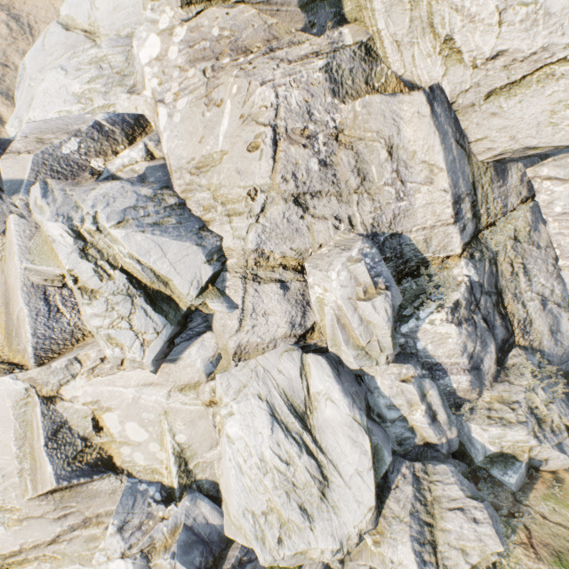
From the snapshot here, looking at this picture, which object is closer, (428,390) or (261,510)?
(261,510)

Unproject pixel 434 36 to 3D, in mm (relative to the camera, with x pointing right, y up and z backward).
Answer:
(4377, 7260, -8312)

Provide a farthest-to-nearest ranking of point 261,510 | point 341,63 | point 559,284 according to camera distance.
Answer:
point 559,284
point 341,63
point 261,510

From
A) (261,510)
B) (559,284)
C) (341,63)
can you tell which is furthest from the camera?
(559,284)

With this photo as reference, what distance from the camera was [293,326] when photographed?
368 inches

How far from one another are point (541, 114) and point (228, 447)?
13927 millimetres

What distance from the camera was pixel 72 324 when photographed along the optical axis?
9445 mm

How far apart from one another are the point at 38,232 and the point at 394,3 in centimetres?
1272

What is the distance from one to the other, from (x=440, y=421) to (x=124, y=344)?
10593 millimetres

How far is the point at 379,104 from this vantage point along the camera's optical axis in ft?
29.3

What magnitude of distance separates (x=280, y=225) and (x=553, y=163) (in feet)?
33.1

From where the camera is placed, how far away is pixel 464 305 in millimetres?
9672

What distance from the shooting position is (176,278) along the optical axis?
8695 millimetres

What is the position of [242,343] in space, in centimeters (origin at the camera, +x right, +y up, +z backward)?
(-136, -191, -918)

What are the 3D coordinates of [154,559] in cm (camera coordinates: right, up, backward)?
(-410, -865, -895)

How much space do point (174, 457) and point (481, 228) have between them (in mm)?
13459

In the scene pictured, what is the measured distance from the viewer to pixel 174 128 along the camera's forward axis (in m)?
9.65

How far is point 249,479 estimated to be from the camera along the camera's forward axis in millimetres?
8484

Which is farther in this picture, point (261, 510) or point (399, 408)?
point (399, 408)

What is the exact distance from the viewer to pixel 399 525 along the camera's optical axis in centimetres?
788

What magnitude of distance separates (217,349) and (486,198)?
36.0ft

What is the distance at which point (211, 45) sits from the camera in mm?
9602
